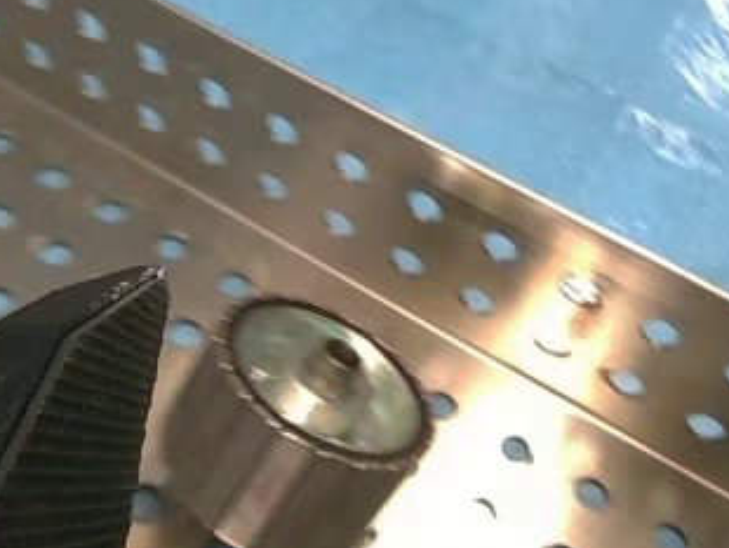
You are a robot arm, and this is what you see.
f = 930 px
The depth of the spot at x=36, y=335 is 0.078 m.
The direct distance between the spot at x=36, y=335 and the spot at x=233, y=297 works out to 0.109 m.
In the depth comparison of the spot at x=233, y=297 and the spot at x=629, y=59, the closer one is the spot at x=233, y=297.
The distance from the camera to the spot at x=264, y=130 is 0.192 m.
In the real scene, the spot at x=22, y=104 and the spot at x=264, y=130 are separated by 0.062 m, point to point.
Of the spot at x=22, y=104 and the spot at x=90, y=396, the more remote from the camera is the spot at x=22, y=104.
